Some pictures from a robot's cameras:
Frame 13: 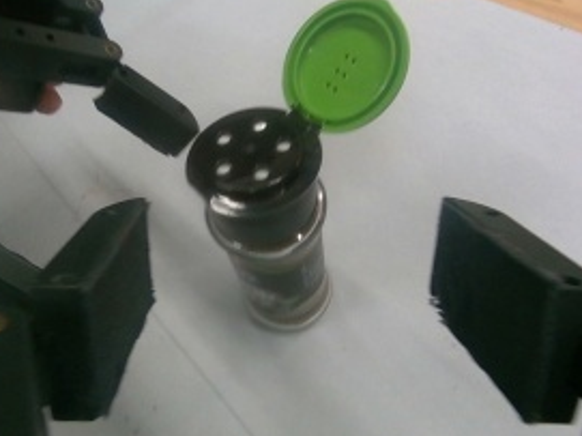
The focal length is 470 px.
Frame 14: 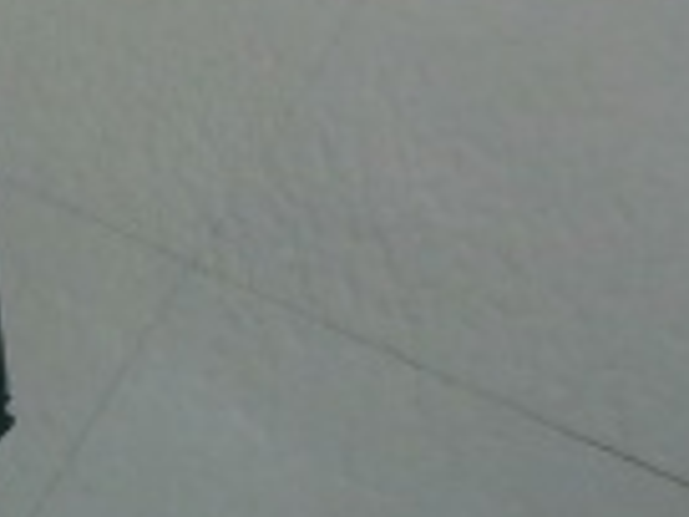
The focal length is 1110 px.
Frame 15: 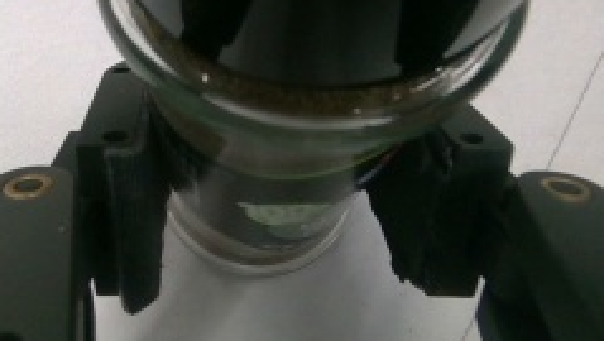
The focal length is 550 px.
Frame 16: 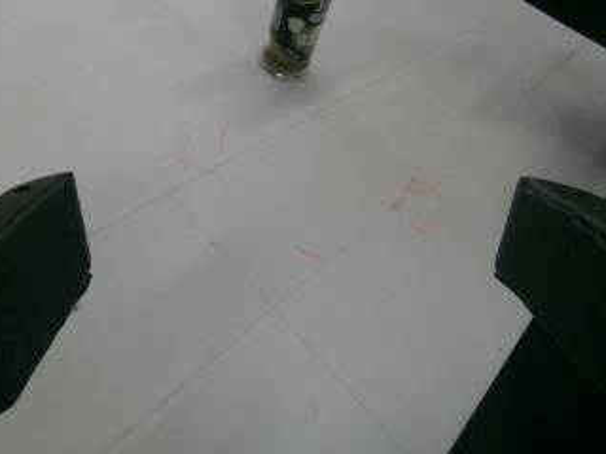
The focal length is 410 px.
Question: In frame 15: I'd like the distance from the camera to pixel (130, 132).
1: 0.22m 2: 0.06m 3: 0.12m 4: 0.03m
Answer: 2: 0.06m

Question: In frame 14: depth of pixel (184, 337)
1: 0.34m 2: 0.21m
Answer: 2: 0.21m

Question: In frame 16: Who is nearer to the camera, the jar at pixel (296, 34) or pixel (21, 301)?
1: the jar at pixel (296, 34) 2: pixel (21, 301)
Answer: 2: pixel (21, 301)

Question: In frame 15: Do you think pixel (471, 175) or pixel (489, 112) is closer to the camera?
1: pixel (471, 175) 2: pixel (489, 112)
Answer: 1: pixel (471, 175)

